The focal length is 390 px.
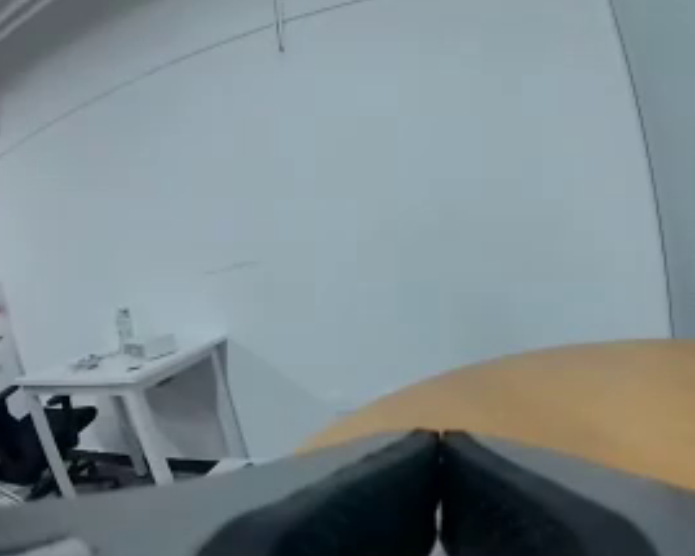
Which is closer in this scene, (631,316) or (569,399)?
(569,399)

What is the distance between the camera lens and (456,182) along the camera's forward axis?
1.55m

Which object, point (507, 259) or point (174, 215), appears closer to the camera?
point (507, 259)

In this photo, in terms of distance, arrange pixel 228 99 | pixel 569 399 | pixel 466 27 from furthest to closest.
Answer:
pixel 228 99 > pixel 466 27 > pixel 569 399

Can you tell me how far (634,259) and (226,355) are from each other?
1967mm

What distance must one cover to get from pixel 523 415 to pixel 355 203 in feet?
4.13

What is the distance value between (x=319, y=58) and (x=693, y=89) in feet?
5.03

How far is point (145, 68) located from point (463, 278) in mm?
2052

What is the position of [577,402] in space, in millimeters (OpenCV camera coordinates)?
(392, 229, 596)

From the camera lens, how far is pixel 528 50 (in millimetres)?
1374

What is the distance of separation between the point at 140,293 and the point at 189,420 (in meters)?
0.74

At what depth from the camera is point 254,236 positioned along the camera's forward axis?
188.2cm

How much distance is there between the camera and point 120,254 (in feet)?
7.14

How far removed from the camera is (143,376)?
149.8 centimetres

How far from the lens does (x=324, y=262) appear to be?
5.870 feet

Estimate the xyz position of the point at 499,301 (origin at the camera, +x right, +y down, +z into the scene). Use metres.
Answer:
(0.634, 0.106, 1.556)

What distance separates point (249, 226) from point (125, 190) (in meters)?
0.85

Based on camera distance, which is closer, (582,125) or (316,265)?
(582,125)

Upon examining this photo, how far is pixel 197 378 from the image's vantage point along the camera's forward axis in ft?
6.80

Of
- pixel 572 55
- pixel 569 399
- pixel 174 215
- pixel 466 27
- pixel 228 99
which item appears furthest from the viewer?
pixel 174 215

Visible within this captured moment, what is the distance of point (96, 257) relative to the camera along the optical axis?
2.24 metres

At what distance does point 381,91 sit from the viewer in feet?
5.28

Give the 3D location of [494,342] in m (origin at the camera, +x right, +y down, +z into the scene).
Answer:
(0.620, 0.288, 1.587)
